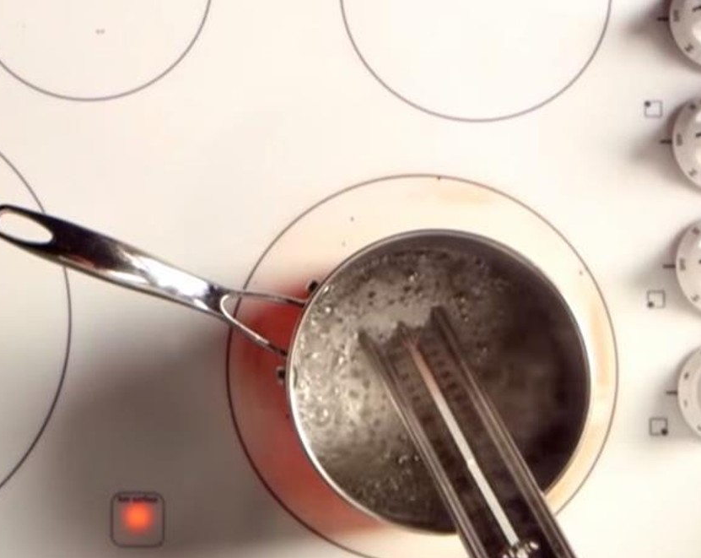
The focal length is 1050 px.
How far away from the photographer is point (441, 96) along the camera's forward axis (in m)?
0.56

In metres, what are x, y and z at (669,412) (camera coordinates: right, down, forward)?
(0.17, 0.07, 0.54)

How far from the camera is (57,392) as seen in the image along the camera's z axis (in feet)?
1.87

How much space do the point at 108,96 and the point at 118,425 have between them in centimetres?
18

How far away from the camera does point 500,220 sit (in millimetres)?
553

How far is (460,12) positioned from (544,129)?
79 millimetres

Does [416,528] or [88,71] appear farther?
[88,71]

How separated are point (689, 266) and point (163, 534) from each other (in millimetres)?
306

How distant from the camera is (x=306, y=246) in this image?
559 mm

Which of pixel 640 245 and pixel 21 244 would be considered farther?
pixel 640 245

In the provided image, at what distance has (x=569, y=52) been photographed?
56 centimetres

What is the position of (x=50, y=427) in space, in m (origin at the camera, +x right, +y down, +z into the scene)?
(-0.16, 0.08, 0.57)

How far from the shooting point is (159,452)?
0.57 metres

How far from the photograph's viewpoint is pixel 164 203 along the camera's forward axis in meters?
0.57

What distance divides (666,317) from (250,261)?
0.22 metres

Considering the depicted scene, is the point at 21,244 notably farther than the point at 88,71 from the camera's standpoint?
No

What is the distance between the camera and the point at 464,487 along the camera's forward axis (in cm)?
46

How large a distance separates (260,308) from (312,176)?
0.25ft

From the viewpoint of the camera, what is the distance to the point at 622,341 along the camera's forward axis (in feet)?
1.79

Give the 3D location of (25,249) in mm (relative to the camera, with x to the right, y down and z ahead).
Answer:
(-130, -12, 434)

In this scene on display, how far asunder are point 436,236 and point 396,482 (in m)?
0.13
